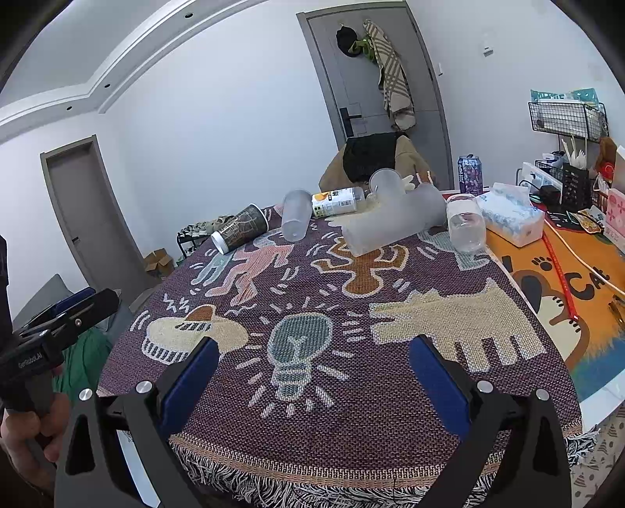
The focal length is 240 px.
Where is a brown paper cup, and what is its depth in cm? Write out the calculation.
Position in the image: (248, 224)
Opposite edges: (213, 243), (264, 214)
Apparent span = sqrt((264 - 213)**2 + (243 - 214)**2) = 59 px
True span ~ 14.6 cm
Distance = focal length * true span / apparent span = 240 * 14.6 / 59 = 59.4 cm
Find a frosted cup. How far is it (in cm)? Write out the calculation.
Position in the image: (298, 201)
Opposite edges: (282, 214), (310, 216)
Apparent span = sqrt((310 - 282)**2 + (216 - 214)**2) = 28 px
True span ~ 6.6 cm
Distance = focal length * true span / apparent span = 240 * 6.6 / 28 = 56.6 cm
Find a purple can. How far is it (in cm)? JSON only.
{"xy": [469, 166], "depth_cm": 44.7}
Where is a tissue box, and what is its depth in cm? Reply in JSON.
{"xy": [508, 212], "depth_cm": 30.4}
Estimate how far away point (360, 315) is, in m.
0.28
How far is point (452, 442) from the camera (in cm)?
12.6
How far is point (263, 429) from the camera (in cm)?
18.5
